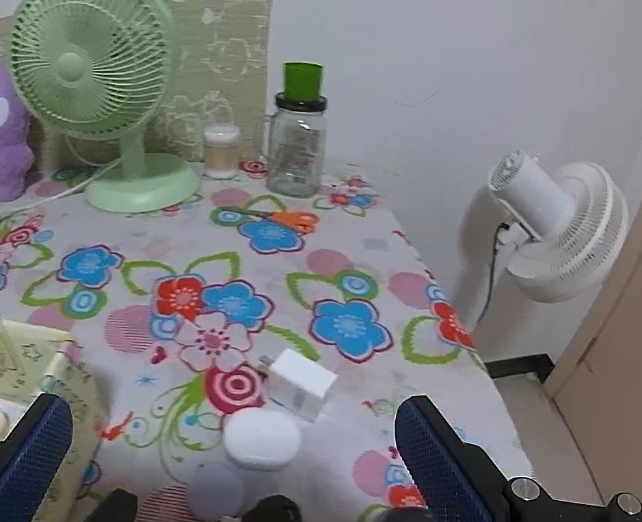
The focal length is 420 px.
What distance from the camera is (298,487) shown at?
0.258m

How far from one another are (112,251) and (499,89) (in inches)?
28.76

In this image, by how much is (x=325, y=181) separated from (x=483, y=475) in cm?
60.9

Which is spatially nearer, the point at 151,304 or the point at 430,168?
the point at 151,304

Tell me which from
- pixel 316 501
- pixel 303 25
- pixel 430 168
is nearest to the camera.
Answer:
pixel 316 501

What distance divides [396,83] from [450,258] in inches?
16.57

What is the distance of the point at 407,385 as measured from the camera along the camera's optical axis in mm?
348

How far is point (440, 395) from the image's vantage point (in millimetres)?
344

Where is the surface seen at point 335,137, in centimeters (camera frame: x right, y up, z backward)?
(3.0, 21.4, -71.4)

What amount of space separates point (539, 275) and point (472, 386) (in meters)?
0.426

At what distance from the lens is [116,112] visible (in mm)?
410

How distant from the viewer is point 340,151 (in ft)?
2.401

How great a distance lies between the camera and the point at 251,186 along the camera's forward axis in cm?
61.4

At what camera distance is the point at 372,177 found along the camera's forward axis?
2.540ft

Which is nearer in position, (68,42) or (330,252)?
(68,42)

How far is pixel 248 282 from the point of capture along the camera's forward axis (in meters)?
0.431

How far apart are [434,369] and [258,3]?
0.557 meters

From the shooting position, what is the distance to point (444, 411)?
0.330 metres

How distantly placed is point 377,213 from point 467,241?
0.412 meters

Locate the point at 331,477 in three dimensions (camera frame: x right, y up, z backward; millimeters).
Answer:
(13, -150, -268)

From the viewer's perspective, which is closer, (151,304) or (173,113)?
(151,304)

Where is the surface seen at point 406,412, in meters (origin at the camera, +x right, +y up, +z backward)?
(0.025, -0.041, -0.110)

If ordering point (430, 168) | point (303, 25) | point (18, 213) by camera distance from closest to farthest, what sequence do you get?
point (18, 213)
point (303, 25)
point (430, 168)
